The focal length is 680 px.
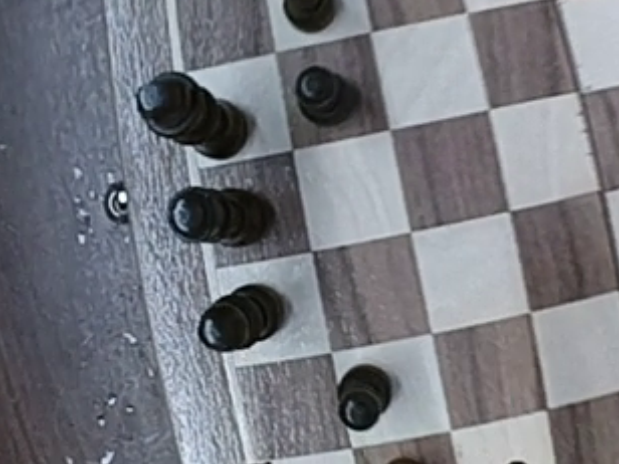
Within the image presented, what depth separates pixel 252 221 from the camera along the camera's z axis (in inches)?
7.70

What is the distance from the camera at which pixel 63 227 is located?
23.9cm

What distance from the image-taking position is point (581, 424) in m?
0.190

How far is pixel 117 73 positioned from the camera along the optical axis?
0.696 ft

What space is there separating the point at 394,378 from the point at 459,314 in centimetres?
2.7

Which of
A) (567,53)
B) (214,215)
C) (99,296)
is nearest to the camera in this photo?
(214,215)

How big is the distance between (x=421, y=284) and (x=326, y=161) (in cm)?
4.5

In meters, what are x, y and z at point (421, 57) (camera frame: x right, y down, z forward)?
(0.033, -0.052, 0.196)

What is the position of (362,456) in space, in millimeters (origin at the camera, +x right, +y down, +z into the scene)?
(15, 68, 200)

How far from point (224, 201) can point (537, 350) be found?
100 millimetres

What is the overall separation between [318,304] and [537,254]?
6.6 cm

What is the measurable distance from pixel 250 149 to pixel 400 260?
0.182 feet

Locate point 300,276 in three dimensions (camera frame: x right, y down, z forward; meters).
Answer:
(-0.003, 0.013, 0.202)

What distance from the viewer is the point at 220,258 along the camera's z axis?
20.6 centimetres

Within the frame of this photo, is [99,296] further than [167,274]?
Yes

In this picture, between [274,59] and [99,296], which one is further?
[99,296]

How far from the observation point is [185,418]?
209 mm

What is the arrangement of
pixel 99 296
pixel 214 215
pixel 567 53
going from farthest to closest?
pixel 99 296 → pixel 567 53 → pixel 214 215

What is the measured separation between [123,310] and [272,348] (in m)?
0.064

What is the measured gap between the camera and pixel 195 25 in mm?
207

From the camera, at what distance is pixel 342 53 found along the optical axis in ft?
0.656

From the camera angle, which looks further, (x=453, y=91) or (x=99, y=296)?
(x=99, y=296)

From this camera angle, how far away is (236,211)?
0.616 ft
